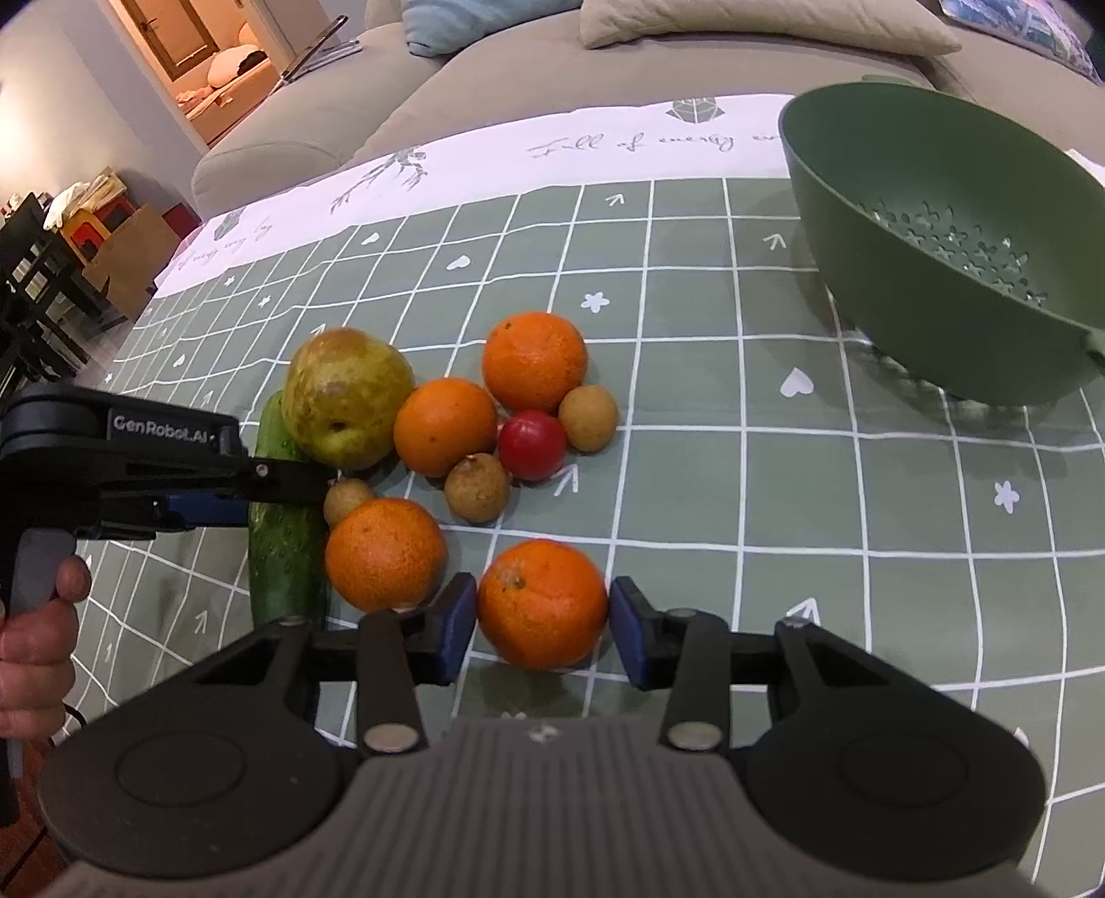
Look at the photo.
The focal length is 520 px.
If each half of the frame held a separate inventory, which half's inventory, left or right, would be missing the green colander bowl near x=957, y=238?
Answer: left
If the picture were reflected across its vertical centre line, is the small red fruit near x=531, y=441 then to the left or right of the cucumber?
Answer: left
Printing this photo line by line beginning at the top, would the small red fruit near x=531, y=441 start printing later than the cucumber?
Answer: no
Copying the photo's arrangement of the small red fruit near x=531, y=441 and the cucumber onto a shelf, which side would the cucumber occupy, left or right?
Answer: left
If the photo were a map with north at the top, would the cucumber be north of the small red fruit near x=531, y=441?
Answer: no
